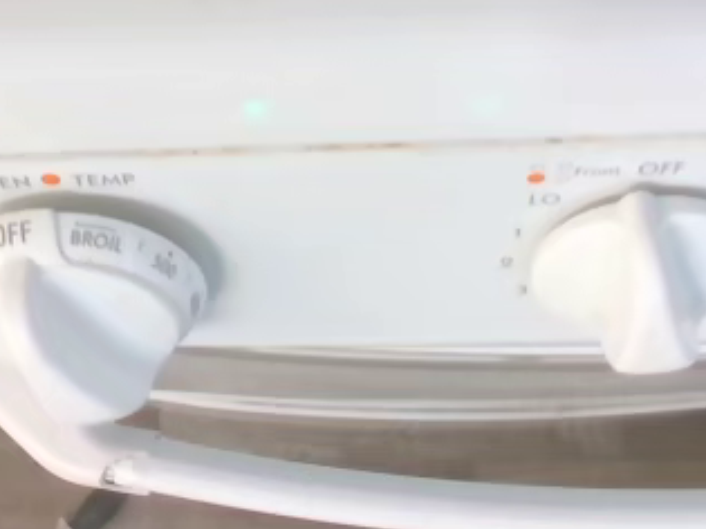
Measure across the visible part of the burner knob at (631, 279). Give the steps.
Real size ≈ 4.1 cm
Opposite edges: (591, 335), (694, 194)
Apparent size = √((694 − 591)² + (335 − 194)²) = 175 px
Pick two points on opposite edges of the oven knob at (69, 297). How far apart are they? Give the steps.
Real size ≈ 4.1 cm
Opposite edges: (14, 365), (131, 223)
Apparent size = √((131 − 14)² + (365 − 223)²) = 184 px
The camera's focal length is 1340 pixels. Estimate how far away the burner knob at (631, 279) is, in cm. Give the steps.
Distance = focal length × real size / apparent size = 1340 × 4.1 / 175 = 31.4 cm
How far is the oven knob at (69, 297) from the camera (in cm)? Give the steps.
Distance = focal length × real size / apparent size = 1340 × 4.1 / 184 = 29.9 cm
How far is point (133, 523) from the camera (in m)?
1.26
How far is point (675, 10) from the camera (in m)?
0.27
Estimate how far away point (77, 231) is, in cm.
29.0
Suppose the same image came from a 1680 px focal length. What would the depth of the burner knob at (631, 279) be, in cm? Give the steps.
Distance = focal length × real size / apparent size = 1680 × 4.1 / 175 = 39.4 cm
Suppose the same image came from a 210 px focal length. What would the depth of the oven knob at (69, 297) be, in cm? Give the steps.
Distance = focal length × real size / apparent size = 210 × 4.1 / 184 = 4.7 cm
